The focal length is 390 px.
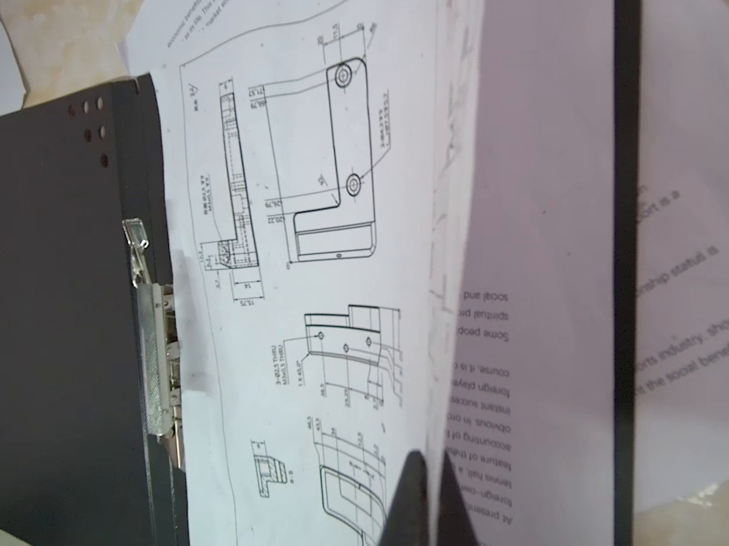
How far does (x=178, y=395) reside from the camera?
9.02 inches

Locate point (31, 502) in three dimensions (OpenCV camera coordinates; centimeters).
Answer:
(-24.8, 16.2, 34.9)

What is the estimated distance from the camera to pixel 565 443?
12.6 cm

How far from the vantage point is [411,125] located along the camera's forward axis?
0.463 ft

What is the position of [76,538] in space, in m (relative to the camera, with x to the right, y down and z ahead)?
(-0.196, 0.172, 0.316)

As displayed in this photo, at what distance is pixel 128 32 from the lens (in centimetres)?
22.8

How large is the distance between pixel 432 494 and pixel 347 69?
0.141 meters

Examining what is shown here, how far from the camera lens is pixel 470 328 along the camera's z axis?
0.458 ft

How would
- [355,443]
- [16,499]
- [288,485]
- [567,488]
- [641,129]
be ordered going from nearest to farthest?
[641,129] < [567,488] < [355,443] < [288,485] < [16,499]

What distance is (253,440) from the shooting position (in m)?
0.206

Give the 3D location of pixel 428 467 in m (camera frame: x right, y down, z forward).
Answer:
(0.015, 0.040, 0.087)

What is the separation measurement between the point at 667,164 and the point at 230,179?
6.97 inches

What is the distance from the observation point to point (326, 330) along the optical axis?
6.82 inches

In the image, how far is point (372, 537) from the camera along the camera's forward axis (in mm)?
173

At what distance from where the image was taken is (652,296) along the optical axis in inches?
4.22

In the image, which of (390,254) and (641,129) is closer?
(641,129)

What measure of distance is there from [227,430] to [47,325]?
17.2 centimetres

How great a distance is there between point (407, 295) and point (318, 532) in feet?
0.382

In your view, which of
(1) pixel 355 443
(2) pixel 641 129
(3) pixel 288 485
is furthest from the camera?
(3) pixel 288 485

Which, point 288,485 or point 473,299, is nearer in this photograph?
point 473,299

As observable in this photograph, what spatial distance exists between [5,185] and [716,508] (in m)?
0.427

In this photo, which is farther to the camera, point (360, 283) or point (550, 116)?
point (360, 283)

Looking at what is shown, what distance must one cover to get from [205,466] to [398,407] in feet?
0.416
